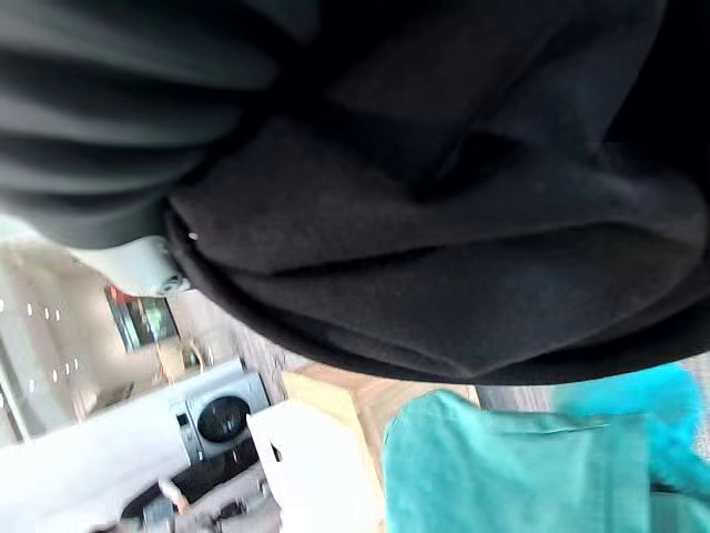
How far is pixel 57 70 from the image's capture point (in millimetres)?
42

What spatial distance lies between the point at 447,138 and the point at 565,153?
0.085ft

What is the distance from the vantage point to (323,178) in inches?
2.56

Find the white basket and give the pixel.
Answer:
[300, 454]

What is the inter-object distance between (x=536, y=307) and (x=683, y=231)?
36 millimetres

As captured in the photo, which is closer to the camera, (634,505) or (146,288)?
(146,288)

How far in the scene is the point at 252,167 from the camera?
6.8 cm

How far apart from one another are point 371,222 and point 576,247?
0.048 metres

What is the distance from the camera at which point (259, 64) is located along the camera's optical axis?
0.055m

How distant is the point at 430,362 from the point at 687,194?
0.067 m

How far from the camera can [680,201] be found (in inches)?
2.80

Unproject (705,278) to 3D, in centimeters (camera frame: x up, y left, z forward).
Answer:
(0.0, -8.7, 8.0)

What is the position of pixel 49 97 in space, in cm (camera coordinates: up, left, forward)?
(2.5, 4.0, 4.5)

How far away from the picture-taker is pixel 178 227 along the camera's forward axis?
76 millimetres

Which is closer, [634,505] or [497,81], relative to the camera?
[497,81]

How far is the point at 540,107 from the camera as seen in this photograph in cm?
6.6

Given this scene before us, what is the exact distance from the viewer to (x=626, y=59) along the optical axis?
0.217 ft

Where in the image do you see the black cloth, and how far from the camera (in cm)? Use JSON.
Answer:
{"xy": [445, 223], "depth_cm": 6.7}

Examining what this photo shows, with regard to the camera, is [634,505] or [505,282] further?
[634,505]
